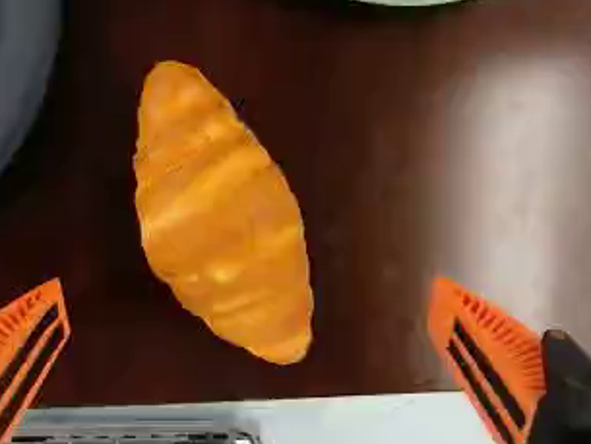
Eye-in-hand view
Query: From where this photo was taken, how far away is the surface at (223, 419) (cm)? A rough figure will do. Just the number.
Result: 100
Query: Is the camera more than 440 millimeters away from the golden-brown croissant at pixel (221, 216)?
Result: no
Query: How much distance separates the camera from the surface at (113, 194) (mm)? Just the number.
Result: 208
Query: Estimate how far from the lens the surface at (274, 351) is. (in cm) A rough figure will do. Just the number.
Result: 21
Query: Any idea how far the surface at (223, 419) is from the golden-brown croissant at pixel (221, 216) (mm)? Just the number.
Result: 930
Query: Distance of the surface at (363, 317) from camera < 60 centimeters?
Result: yes
